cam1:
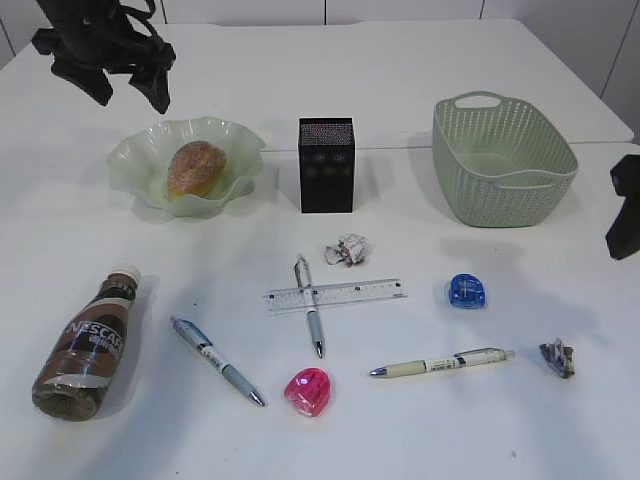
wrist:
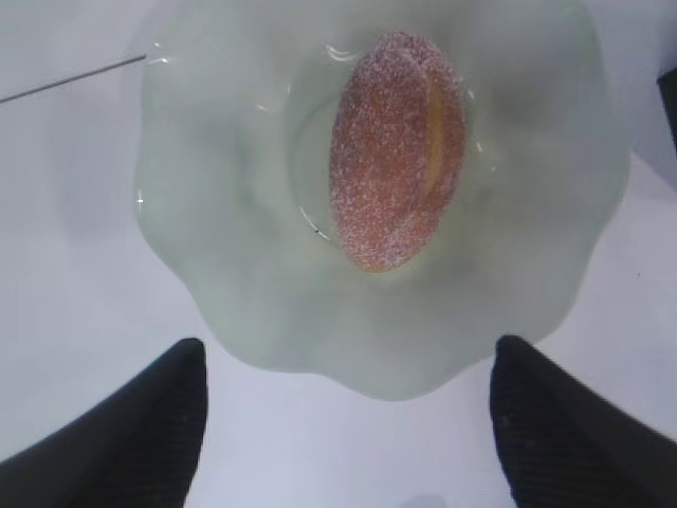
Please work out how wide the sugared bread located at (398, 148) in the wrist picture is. 5.9 centimeters
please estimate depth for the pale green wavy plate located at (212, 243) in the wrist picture 24.8 centimeters
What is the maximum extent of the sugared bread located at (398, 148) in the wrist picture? 11.3 centimeters
